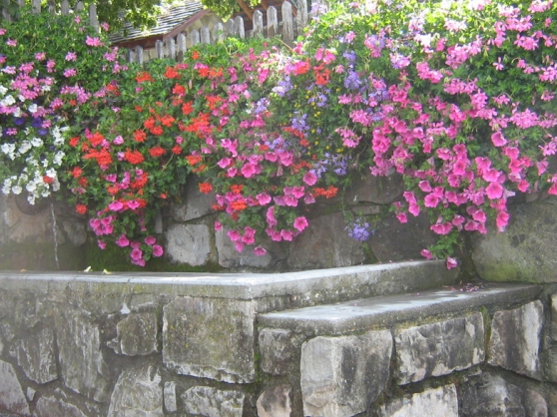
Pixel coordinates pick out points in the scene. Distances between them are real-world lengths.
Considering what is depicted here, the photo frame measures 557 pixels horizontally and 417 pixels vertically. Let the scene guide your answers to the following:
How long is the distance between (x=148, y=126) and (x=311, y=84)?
1.13 metres

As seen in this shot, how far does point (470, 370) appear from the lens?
2.52m

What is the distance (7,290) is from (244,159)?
1.37 meters

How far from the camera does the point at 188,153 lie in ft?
13.1

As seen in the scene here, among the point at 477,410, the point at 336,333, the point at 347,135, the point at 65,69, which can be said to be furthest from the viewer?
the point at 65,69

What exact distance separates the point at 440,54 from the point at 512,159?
58 centimetres

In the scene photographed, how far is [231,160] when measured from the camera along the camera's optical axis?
363cm

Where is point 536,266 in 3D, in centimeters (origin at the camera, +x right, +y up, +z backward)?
(111, -25, -298)

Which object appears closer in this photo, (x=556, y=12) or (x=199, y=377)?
(x=199, y=377)

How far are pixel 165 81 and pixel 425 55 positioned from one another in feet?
6.24

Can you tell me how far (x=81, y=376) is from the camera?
9.39 ft

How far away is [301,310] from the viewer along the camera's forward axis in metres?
2.30

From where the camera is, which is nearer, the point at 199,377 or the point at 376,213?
the point at 199,377

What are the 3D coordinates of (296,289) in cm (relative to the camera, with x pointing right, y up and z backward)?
(6, -28, -238)

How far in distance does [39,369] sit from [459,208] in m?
2.07

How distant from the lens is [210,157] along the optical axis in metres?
3.77

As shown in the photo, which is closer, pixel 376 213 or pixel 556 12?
pixel 556 12

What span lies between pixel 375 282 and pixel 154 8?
587 centimetres

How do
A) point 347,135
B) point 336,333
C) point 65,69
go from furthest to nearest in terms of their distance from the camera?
point 65,69 > point 347,135 > point 336,333

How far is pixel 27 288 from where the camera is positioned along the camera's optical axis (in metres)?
3.21

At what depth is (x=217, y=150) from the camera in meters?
3.71

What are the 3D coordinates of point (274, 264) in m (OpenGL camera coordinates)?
(-0.03, -0.32, -3.82)

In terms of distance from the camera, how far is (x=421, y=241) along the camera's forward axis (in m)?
3.25
